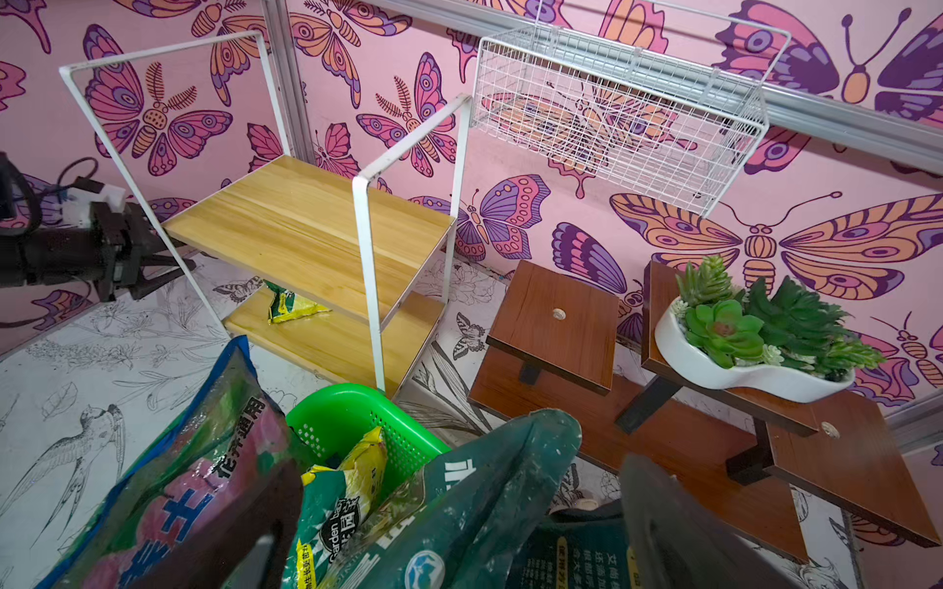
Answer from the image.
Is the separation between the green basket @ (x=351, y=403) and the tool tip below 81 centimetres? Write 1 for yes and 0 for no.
1

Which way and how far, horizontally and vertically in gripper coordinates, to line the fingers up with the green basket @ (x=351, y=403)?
13.7 centimetres left and 20.5 centimetres down

